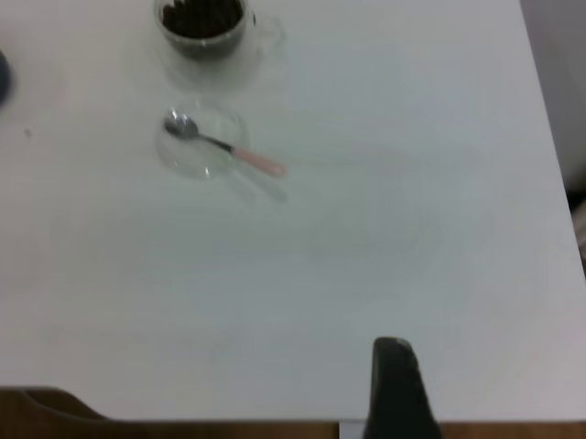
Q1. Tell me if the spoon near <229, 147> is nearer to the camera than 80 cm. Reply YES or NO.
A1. YES

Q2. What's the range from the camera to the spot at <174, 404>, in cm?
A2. 43.4

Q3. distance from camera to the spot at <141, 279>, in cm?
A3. 47.5

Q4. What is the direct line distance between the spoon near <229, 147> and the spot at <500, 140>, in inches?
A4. 10.3

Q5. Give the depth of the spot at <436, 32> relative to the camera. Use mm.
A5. 595

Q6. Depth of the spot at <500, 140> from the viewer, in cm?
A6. 54.1

